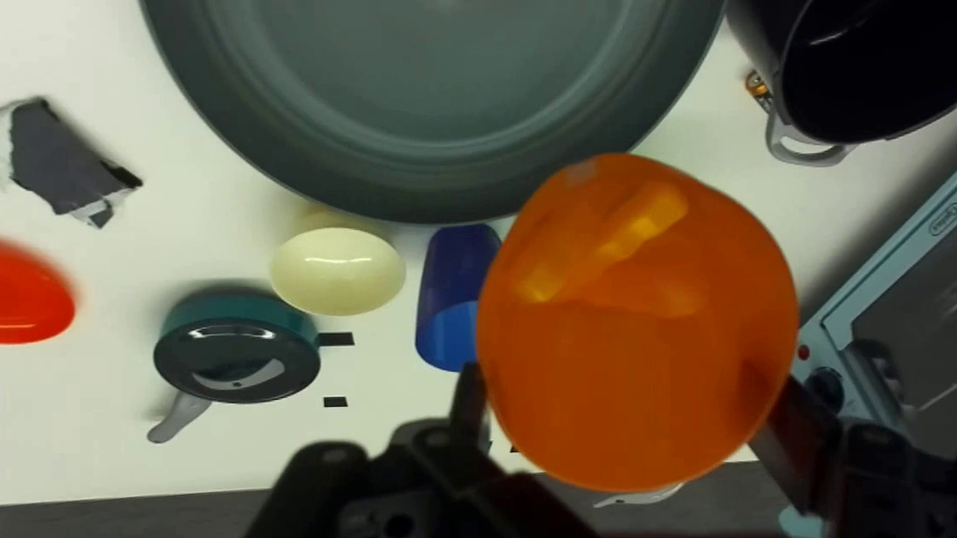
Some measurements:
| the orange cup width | 7.3 cm |
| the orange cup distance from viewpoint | 16.3 cm |
